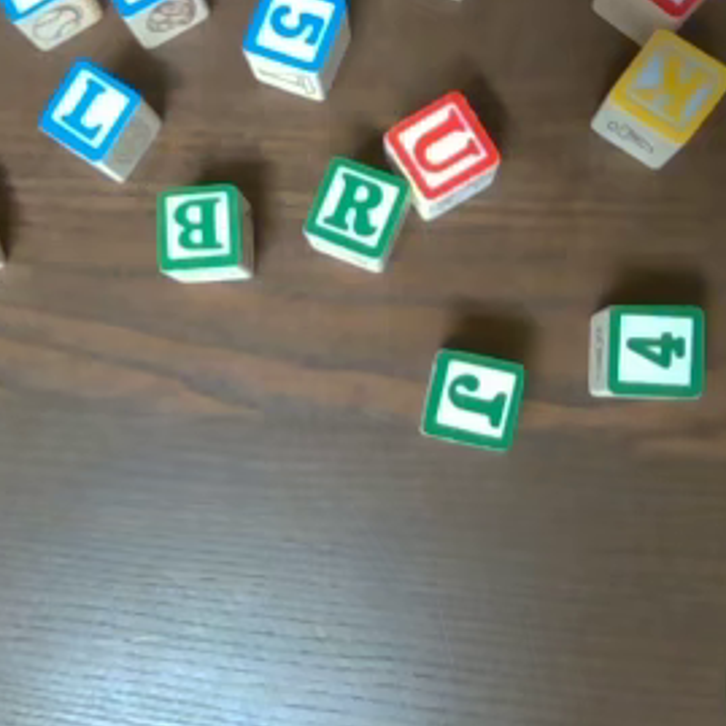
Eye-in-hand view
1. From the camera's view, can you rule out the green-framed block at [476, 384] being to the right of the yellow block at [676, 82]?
yes
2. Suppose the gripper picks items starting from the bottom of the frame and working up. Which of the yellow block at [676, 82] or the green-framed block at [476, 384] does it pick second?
the yellow block
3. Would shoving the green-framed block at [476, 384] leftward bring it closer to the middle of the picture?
yes
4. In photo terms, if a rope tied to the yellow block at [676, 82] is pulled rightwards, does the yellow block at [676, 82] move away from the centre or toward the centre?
away from the centre
